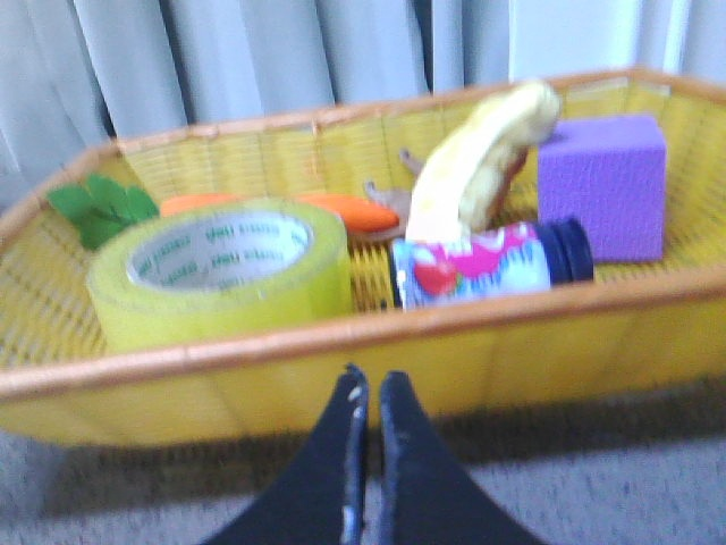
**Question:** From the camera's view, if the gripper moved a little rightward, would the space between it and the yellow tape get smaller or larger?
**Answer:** larger

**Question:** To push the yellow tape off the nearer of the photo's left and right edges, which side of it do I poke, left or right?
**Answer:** right

